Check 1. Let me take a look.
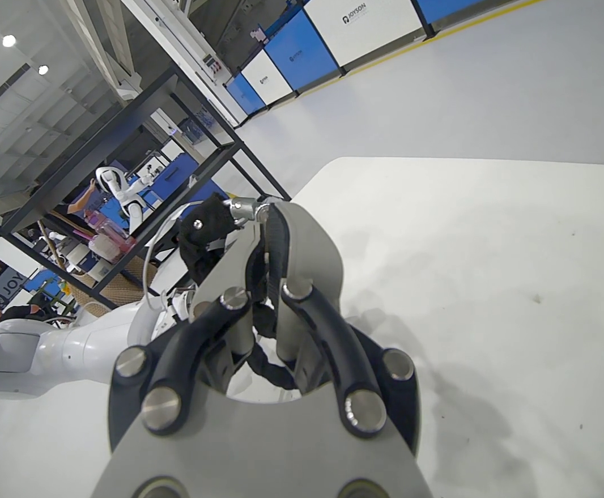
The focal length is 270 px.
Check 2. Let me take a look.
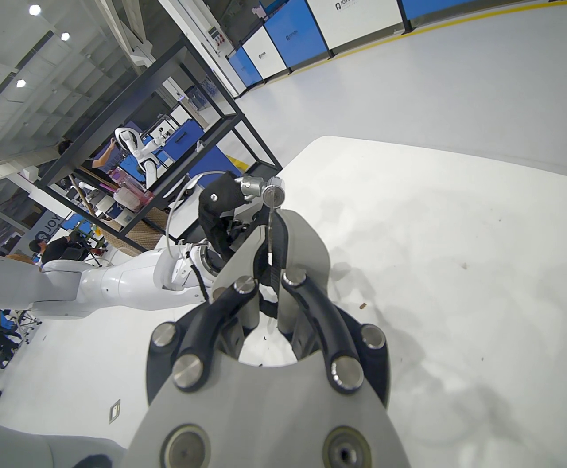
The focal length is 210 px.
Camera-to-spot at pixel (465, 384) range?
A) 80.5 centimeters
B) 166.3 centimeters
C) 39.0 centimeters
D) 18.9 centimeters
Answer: D
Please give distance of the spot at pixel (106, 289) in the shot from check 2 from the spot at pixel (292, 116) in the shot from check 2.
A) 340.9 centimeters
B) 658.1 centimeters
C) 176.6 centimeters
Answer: A
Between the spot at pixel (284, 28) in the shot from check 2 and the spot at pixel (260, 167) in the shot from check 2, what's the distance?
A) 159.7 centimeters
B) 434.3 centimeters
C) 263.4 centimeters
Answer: B
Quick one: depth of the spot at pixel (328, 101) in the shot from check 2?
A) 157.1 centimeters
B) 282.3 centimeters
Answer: B
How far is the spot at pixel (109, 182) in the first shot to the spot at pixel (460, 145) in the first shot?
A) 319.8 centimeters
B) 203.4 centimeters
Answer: A
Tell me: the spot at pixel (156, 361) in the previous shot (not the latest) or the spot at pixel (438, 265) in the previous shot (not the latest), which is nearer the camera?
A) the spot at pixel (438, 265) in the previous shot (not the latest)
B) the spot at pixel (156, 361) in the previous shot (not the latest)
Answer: B
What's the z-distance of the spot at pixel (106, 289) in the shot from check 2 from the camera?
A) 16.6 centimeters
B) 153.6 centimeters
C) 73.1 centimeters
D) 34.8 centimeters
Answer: D
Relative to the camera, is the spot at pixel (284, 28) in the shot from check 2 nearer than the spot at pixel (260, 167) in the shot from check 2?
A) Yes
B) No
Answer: B
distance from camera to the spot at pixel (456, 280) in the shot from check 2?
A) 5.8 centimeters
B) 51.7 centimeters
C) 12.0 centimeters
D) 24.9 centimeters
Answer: D
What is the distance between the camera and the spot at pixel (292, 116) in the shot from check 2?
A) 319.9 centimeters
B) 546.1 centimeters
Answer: A
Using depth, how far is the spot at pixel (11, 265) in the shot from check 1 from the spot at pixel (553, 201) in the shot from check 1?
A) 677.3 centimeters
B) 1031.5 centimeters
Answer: A
